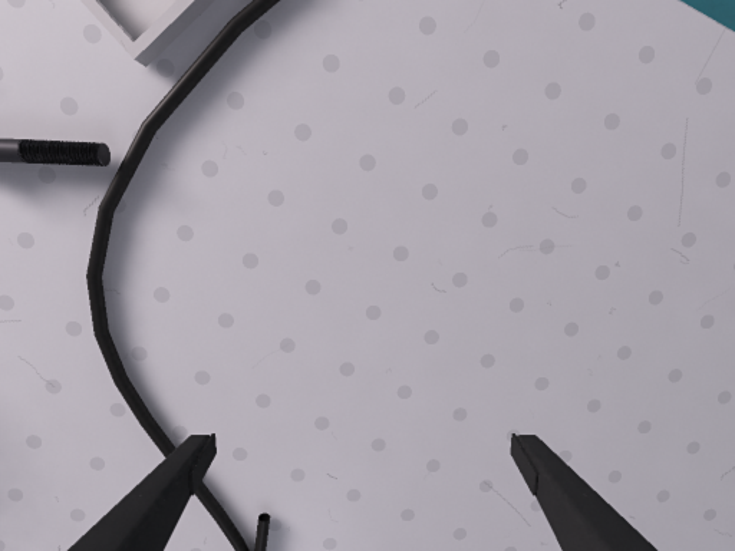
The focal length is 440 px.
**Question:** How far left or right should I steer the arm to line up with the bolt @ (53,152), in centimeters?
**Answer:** 12.8 to the left

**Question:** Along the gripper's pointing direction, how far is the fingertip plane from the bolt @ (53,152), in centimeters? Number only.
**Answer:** 9.4

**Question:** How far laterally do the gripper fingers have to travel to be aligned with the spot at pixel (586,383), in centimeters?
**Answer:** 11.5 to the right

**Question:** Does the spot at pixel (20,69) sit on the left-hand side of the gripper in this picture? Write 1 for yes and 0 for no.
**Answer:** 1

